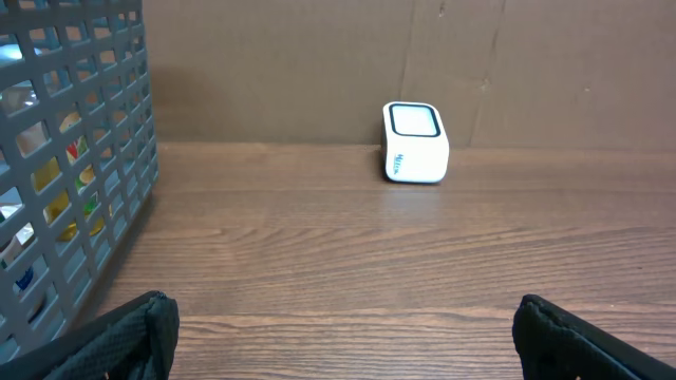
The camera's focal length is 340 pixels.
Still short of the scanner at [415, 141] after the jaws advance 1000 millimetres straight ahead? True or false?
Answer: False.
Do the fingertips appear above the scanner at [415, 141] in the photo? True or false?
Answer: False.
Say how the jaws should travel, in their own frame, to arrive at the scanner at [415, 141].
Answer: 108 millimetres to the right; 80 millimetres down; 398 millimetres forward.
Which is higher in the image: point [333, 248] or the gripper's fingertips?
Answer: Point [333, 248].
